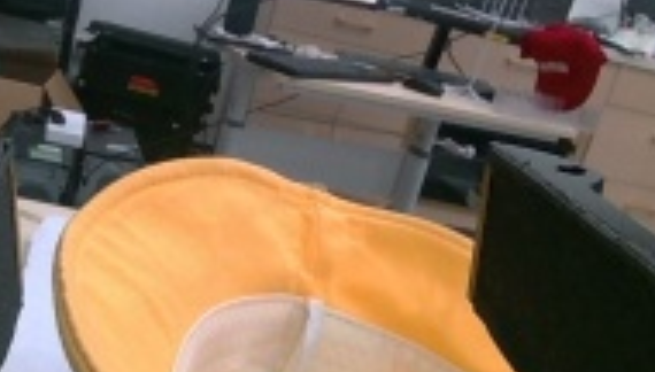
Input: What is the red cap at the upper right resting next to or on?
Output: The edge of a desk
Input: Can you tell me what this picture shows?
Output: It shows a curved piece of yellow-orange fabric with a paler inner part up close, with a desk, drawers, a black case and other clutter in the background.
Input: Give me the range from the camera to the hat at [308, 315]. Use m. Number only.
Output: 0.26
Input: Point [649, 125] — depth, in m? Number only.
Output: 3.13
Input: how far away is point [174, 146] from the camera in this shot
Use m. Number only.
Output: 2.93
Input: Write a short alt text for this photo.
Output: A yellow-orange fabric item seen close up between dark gripper jaws, with a cluttered workspace behind it.
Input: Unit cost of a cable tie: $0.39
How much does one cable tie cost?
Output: $0.39
